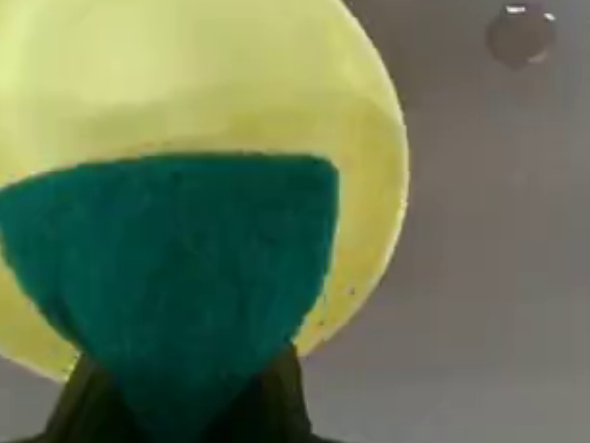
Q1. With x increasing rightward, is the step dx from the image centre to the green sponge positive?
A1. no

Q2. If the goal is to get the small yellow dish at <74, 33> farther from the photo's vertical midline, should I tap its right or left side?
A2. right

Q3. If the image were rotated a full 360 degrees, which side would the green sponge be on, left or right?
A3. left

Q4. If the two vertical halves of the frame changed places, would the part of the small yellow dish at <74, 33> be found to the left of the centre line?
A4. no

